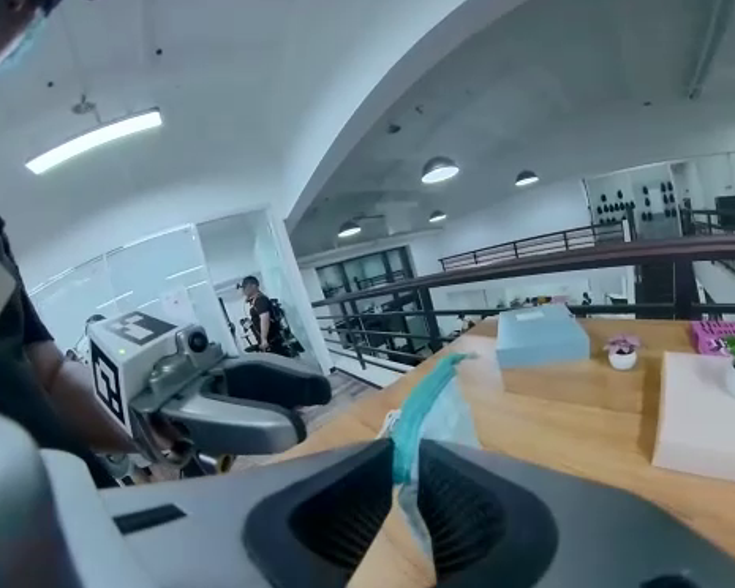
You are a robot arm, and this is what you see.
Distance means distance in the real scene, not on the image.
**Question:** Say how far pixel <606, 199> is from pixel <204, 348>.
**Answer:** approx 775.9 cm

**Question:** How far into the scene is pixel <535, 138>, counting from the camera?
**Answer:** Around 407.8 cm.

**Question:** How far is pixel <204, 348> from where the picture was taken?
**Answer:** Approximately 19.4 cm.

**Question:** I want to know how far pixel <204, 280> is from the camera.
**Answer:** Somewhere near 252.2 cm.

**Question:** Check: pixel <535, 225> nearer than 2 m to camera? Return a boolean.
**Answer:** false

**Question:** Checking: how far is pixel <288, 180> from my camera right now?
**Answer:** Roughly 265.9 cm from the viewpoint.

